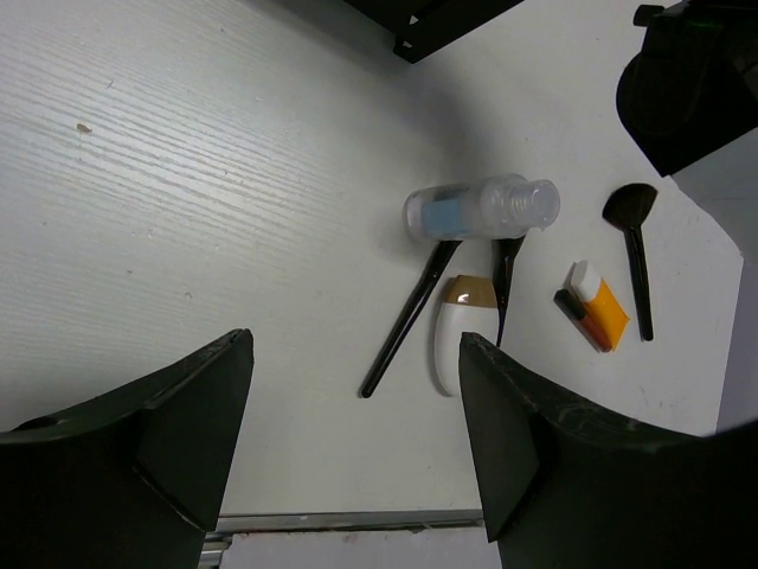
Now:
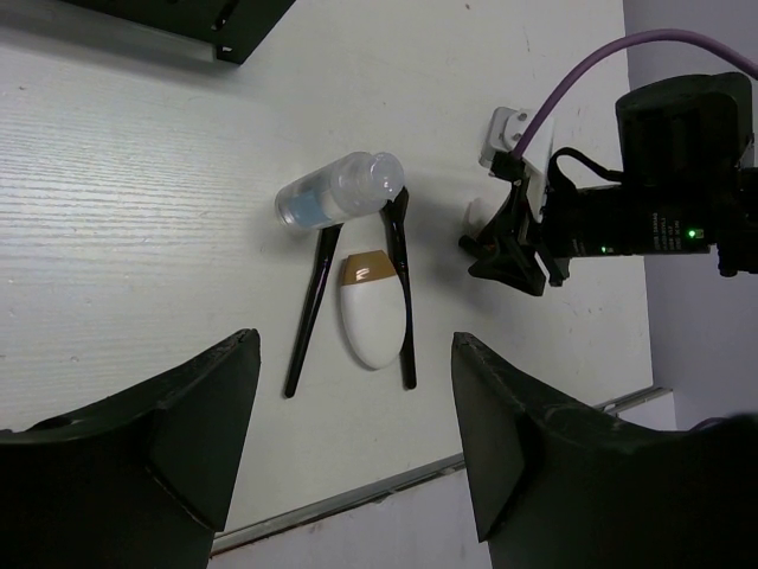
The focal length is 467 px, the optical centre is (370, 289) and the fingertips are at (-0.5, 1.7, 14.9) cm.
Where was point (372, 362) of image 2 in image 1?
[449, 387]
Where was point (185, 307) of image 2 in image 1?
[297, 277]
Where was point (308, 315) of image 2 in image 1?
[404, 322]
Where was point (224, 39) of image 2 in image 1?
[408, 34]
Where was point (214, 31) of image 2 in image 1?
[408, 25]
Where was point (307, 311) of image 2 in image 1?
[404, 317]
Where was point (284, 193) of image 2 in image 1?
[418, 196]
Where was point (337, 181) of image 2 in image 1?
[491, 196]
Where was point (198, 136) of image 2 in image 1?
[359, 119]
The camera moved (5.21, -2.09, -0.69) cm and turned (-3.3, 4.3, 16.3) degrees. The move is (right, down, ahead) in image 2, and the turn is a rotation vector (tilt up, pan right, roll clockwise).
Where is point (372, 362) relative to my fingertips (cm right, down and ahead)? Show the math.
Same point in image 1: (449, 387)
Lens distortion: small
Without the rotation = (449, 387) rotated by (3.3, -4.3, -16.3) degrees = (433, 338)
Parallax in x = 433 - 372 = 61 px
Pixels from centre = 433 - 370 = 63 px
Depth = (focal length * move right - pixels from centre * move ahead) / parallax = (467 * 5.21 - 63 * (-0.69)) / 61 = (2433.07 - (-43.47)) / 61 = 2476.54 / 61 = 40.6 cm
Right of the camera = (x - centre x) * depth / focal length = (372 - 370) * 40.6 / 467 = 0.2 cm
Down from the camera = (y - centre y) * depth / focal length = (362 - 289) * 40.6 / 467 = 6.3 cm
From the fingertips = (right, down, depth) - fingertips = (0.2, 6.3, 40.6) - (-0.5, 1.7, 14.9) = (0.7, 4.6, 25.7) cm
Would closing now pinch that exact spot? no
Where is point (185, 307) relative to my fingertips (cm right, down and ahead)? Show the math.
Same point in image 1: (297, 277)
Lens distortion: small
Without the rotation = (297, 277) rotated by (3.3, -4.3, -16.3) degrees = (257, 276)
Parallax in x = 257 - 185 = 72 px
Pixels from centre = 257 - 370 = -113 px
Depth = (focal length * move right - pixels from centre * move ahead) / parallax = (467 * 5.21 - (-113) * (-0.69)) / 72 = (2433.07 - 77.97) / 72 = 2355.1 / 72 = 32.7 cm
Right of the camera = (x - centre x) * depth / focal length = (185 - 370) * 32.7 / 467 = -13.0 cm
Down from the camera = (y - centre y) * depth / focal length = (307 - 289) * 32.7 / 467 = 1.3 cm
From the fingertips = (right, down, depth) - fingertips = (-13.0, 1.3, 32.7) - (-0.5, 1.7, 14.9) = (-12.5, -0.4, 17.8) cm
Would closing now pinch that exact spot? no
